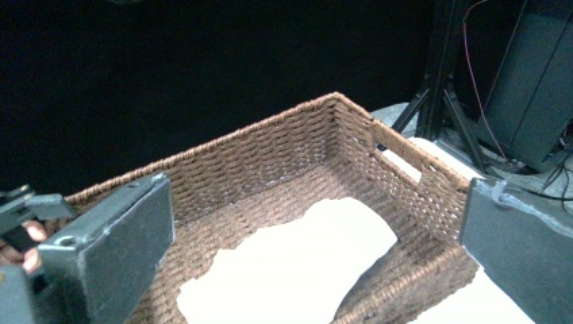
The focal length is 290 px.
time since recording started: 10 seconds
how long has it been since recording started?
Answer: it's been 10 seconds since recording started.
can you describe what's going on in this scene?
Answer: a rectangular woven basket fills most of the view, with a bright white patch showing in the middle of it. grey gripper fingers reach in from the left and right edges. the background is mostly black, with a dark stand and some cables over on the right.
Farther one, the basket near (270, 153) or point (339, 276)?
Answer: The basket near (270, 153).
Where along the depth axis is point (314, 290), counting from the camera?
Answer: 328 mm.
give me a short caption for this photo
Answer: a brown woven basket sits between two gripper fingers with a dark background behind it.
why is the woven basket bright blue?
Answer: it isn't blue, it's brown
